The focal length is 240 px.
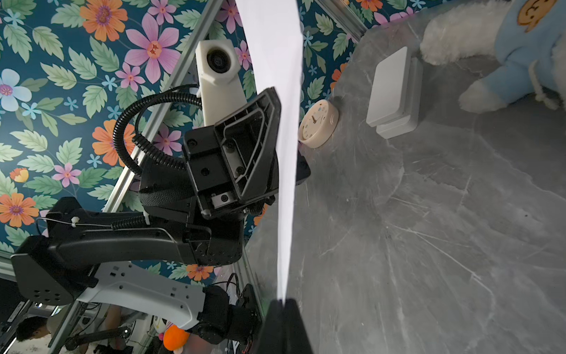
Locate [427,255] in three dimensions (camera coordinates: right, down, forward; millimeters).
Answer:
(187, 96, 316)

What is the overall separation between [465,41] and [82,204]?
35.70 inches

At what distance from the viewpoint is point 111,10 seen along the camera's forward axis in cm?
55.0

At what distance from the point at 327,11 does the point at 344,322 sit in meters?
0.749

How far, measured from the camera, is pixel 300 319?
8.1cm

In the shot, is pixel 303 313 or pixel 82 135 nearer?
pixel 303 313

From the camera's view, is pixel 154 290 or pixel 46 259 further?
pixel 154 290

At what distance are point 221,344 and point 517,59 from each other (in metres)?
0.753

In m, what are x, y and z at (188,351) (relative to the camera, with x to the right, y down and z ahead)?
(-0.302, 0.516, 0.750)

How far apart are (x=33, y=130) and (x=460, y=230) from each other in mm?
884

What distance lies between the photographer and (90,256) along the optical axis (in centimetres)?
29.7

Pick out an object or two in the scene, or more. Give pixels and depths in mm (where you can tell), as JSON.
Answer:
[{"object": "paper", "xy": [284, 116]}, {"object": "thick white box", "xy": [391, 90], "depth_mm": 428}]

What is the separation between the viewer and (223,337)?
0.492m

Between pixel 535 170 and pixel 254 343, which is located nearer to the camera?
pixel 535 170

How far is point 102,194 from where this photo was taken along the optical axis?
0.658 m

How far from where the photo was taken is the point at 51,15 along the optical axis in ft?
1.698

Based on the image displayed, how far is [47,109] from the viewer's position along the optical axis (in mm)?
563

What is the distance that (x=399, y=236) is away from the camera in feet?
1.180
